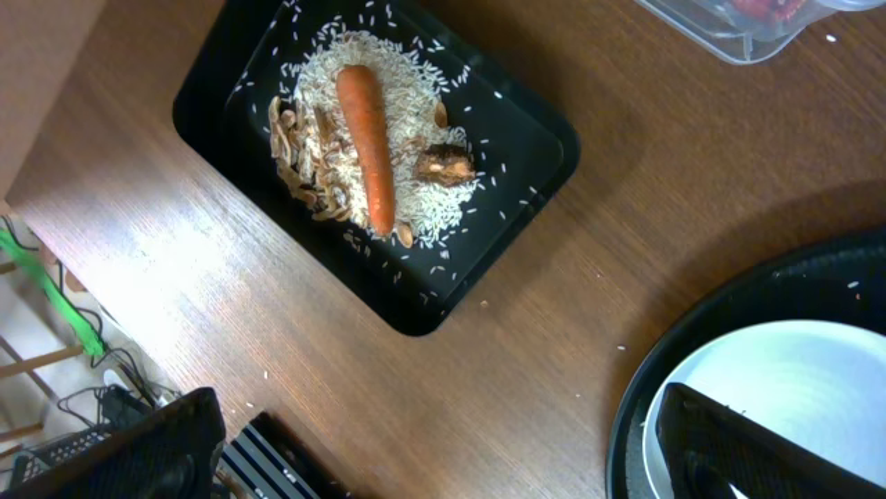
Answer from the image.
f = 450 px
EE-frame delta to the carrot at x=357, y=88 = Left: 62 millimeters; up: 36 millimeters; forward: 266 millimeters
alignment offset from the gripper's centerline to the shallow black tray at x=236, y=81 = Left: 174 millimeters; up: 35 millimeters
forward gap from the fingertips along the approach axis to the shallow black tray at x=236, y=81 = 325 millimeters
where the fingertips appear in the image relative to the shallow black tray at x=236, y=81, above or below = Below
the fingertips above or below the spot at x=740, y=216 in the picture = Below
